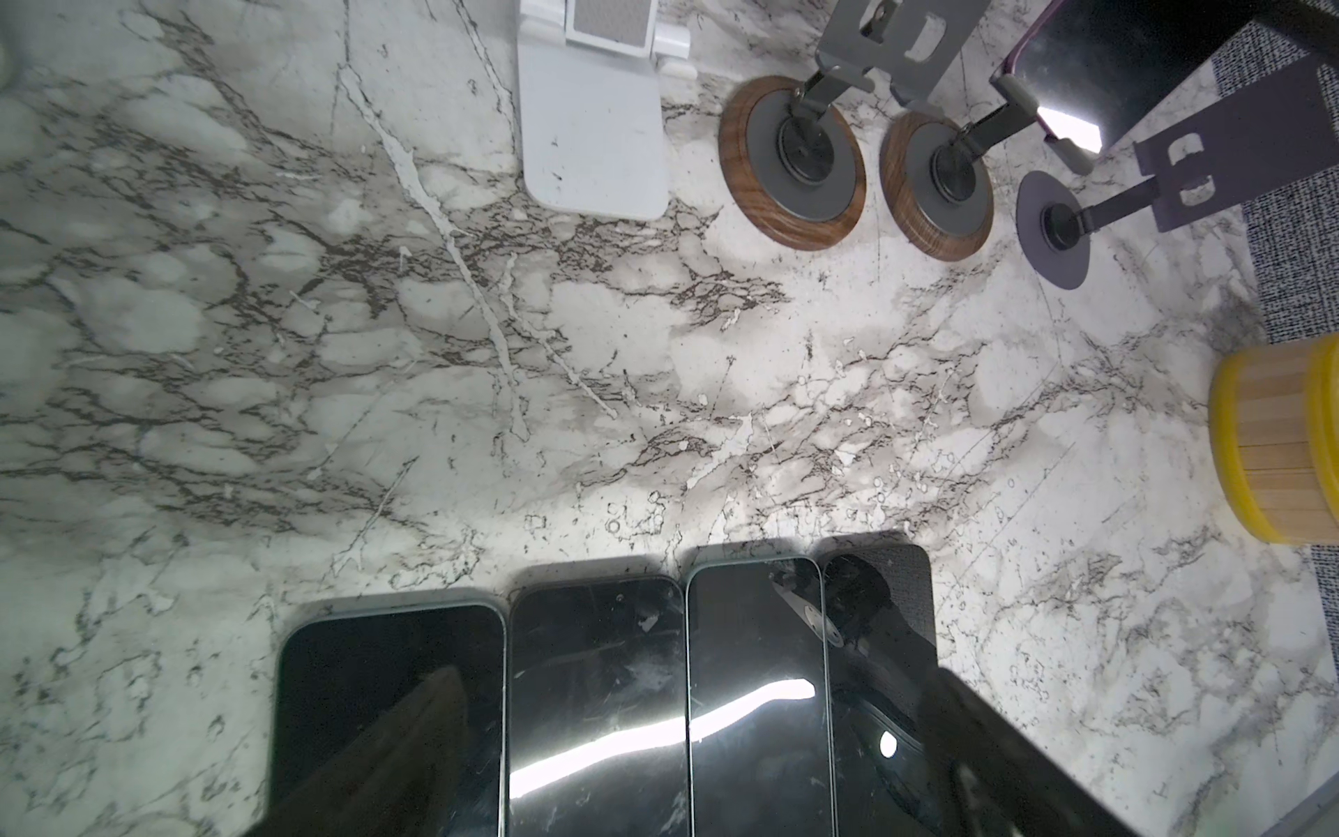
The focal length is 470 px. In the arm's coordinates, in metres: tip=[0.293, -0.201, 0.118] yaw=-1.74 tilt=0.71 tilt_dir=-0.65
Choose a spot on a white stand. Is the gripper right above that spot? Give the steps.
White stand: at (593, 132)
Where the gripper would land: (587, 600)
Error right in the image ≈ -0.004 m
Error up in the image ≈ 0.195 m
Image right, in the arm's axes = (cos(yaw), sin(yaw)) = (cos(-1.74), sin(-1.74)) = (-0.168, -0.986)
Image up, in the arm's axes = (-sin(yaw), cos(yaw)) = (0.986, -0.168)
Move = error right * image right + error up * image up = -0.004 * (-0.168, -0.986) + 0.195 * (0.986, -0.168) = (0.193, -0.029) m
New position = tip + move = (0.293, -0.201) + (0.193, -0.029) = (0.486, -0.230) m
Distance to move = sqrt(0.193^2 + (-0.029)^2) = 0.195 m
Lined up (within 0.02 m)? 0.195 >= 0.02, so no
